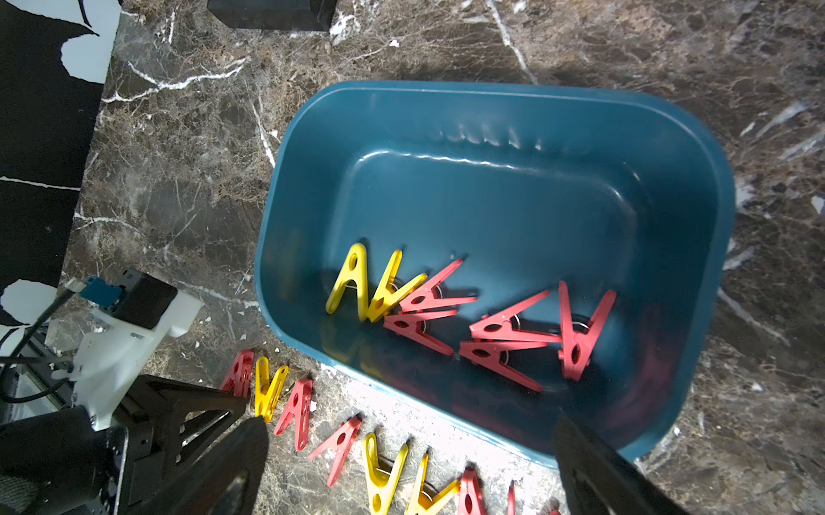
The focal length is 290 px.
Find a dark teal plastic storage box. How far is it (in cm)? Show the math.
Location: (491, 116)
Edge pixels: (267, 197), (714, 310)
Size in the image = √((714 - 267)² + (310 - 197)²) = 461 px
True size ≈ 24.4 cm
Distance = focal length × true size / size in the image = 290 × 24.4 / 461 = 15.3 cm
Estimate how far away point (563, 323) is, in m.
0.180
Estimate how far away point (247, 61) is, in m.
0.314
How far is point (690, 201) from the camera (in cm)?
13.5
